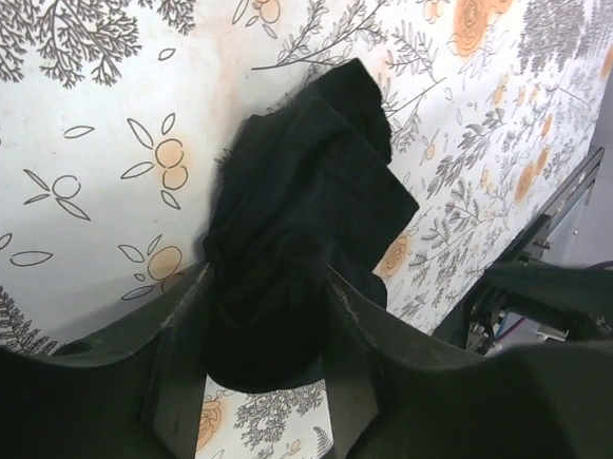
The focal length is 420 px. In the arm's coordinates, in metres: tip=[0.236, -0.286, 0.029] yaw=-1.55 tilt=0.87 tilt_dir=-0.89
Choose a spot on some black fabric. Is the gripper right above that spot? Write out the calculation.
Black fabric: pixel (311, 199)
Spot straight below the gripper: (263, 272)
Error right in the image ~ 0.017 m
Error up in the image ~ 0.025 m
Image right, in the arm's axes = (cos(yaw), sin(yaw)) = (cos(-1.55), sin(-1.55)) = (0.021, -1.000)
Image up, in the arm's axes = (-sin(yaw), cos(yaw)) = (1.000, 0.021)
Move = error right * image right + error up * image up = 0.017 * (0.021, -1.000) + 0.025 * (1.000, 0.021) = (0.025, -0.016) m
New position = tip + move = (0.236, -0.286) + (0.025, -0.016) = (0.261, -0.302) m
Distance to move = sqrt(0.025**2 + (-0.016)**2) = 0.030 m
Lined up (within 0.02 m)? 0.030 >= 0.02, so no
